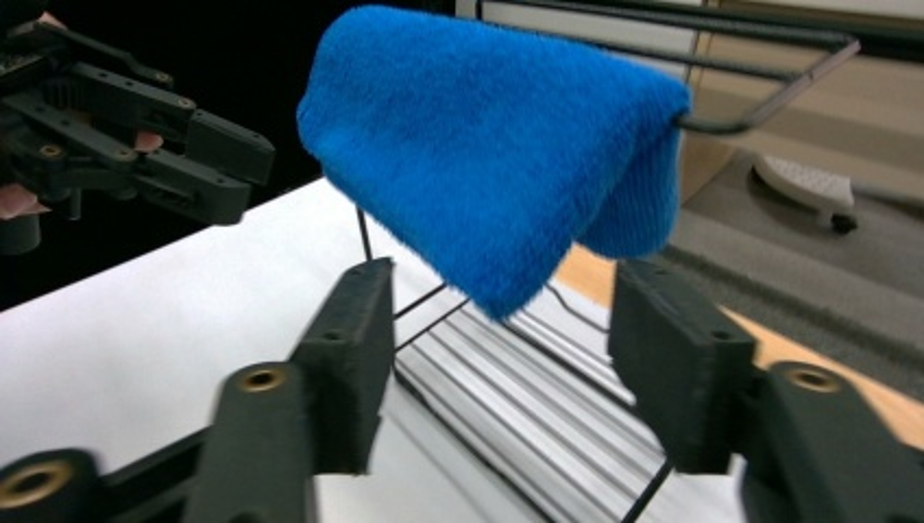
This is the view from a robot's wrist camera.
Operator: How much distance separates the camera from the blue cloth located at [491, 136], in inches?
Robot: 5.6
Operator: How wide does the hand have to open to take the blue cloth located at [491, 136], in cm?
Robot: 8.3
